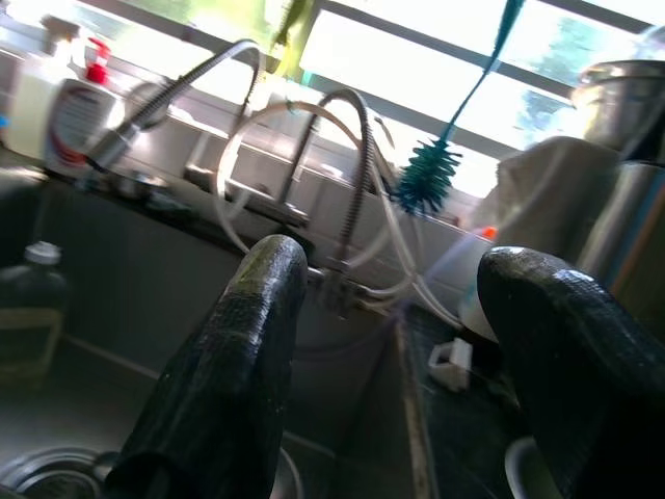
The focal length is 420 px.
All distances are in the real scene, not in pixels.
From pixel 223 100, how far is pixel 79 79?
0.646ft

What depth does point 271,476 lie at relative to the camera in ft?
0.218

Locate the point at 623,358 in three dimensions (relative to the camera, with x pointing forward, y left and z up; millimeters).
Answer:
(58, -41, -16)

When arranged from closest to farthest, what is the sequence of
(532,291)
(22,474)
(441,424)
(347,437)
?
(532,291)
(441,424)
(22,474)
(347,437)

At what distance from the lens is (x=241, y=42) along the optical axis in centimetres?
47.9

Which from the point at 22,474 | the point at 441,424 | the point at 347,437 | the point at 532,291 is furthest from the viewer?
the point at 347,437

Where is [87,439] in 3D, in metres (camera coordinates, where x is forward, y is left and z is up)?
(0.472, 0.284, -0.221)

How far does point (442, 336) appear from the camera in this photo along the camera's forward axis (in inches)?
19.32

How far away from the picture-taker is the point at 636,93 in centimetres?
42.0

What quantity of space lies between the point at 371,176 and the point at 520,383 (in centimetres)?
43.6

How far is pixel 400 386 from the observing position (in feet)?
1.192

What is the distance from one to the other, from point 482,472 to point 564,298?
0.246 metres

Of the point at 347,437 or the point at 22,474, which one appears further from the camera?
the point at 347,437

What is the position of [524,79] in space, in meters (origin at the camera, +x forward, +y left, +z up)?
(0.608, -0.279, 0.247)

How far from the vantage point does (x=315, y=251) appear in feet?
1.995

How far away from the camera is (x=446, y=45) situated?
24.08 inches

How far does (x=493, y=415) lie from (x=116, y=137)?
15.91 inches

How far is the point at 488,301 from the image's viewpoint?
3.82 inches

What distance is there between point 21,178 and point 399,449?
592 millimetres

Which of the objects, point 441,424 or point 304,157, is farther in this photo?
point 304,157

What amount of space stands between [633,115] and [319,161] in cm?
38.0

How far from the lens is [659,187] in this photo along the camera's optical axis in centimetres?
33.9
